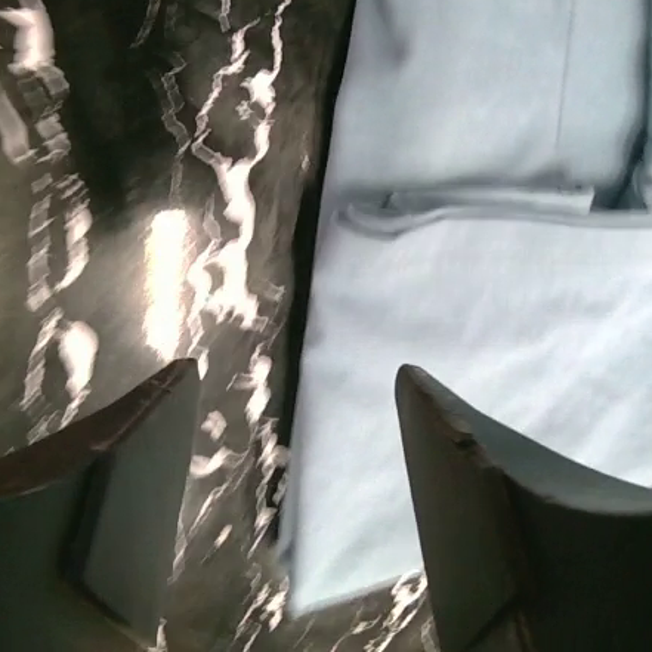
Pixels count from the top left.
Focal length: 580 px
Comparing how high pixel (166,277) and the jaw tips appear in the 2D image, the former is higher.
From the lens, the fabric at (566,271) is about 9.0 inches away.
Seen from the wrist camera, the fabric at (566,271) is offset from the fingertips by 4.2 inches right.
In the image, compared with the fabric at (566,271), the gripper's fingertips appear lower.
